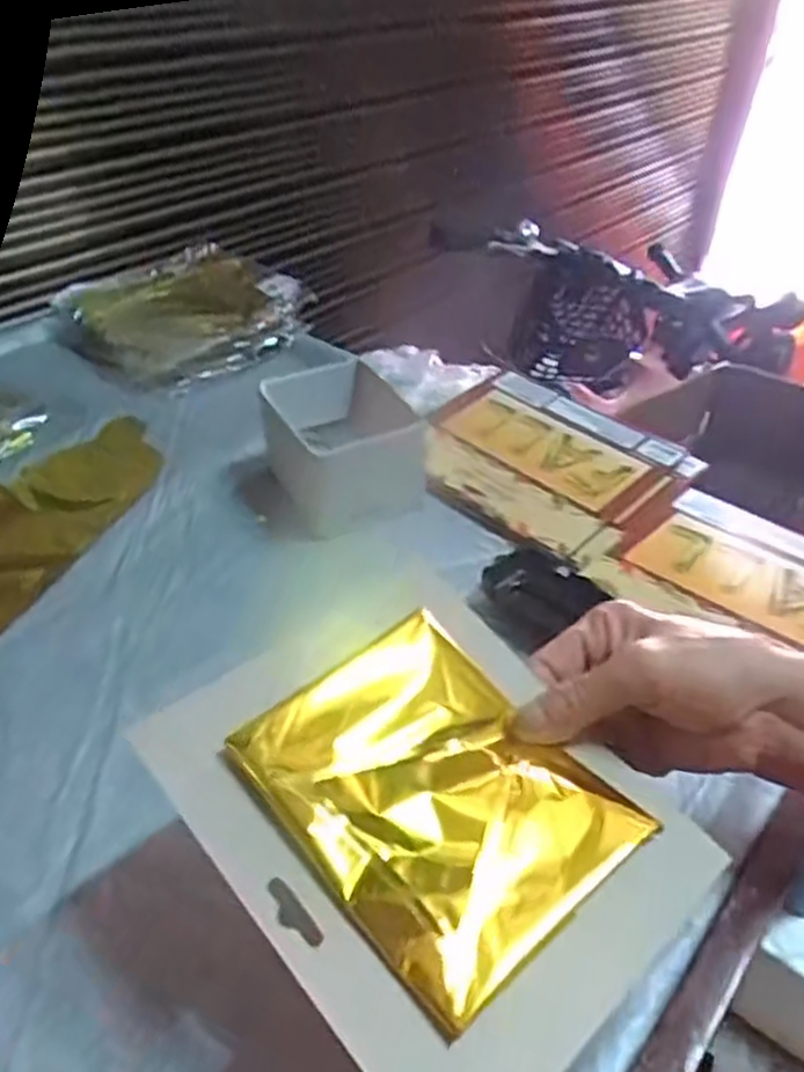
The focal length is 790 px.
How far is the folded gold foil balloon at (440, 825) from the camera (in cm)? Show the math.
Edges: (290, 695), (546, 940)
Physical size ≈ 14.4 cm
Size in the image = √((546 − 290)² + (940 − 695)²) = 354 px
Distance = focal length × physical size ÷ size in the image = 790 × 14.4 ÷ 354 = 32.1 cm
